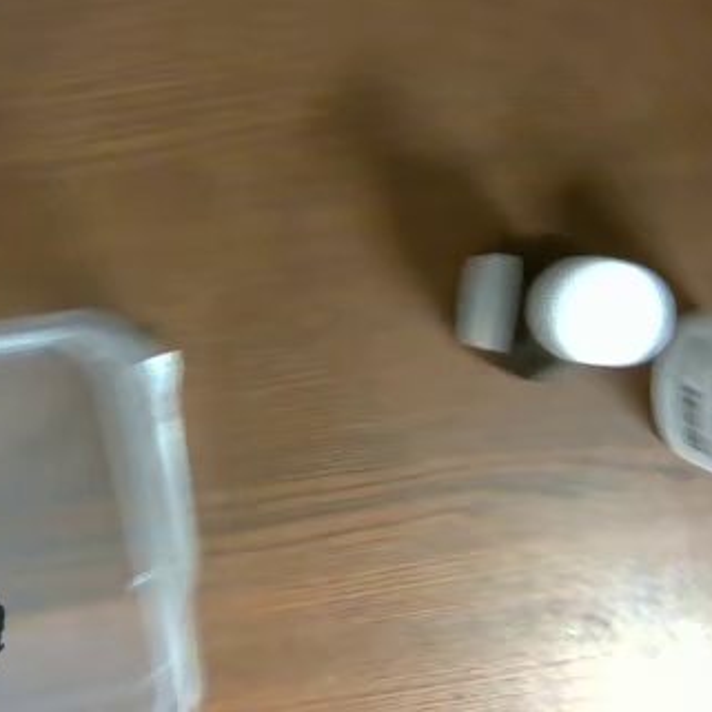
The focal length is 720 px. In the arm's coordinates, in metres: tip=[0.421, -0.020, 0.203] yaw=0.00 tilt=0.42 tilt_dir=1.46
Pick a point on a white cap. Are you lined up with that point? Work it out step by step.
White cap: pixel (602, 300)
Where the gripper would land: (299, 387)
Error right in the picture ≈ 0.083 m
Error up in the picture ≈ 0.037 m
Picture right, in the arm's axes = (cos(yaw), sin(yaw)) = (cos(0.00), sin(0.00)) = (1.000, 0.000)
Picture up, in the arm's axes = (-sin(yaw), cos(yaw)) = (0.000, 1.000)
Move = error right * picture right + error up * picture up = 0.083 * (1.000, 0.000) + 0.037 * (0.000, 1.000) = (0.083, 0.037) m
Target = tip + move = (0.421, -0.020) + (0.083, 0.037) = (0.504, 0.017) m
Distance to move = sqrt(0.083^2 + 0.037^2) = 0.091 m
Lined up (within 0.02 m)? 0.091 >= 0.02, so no
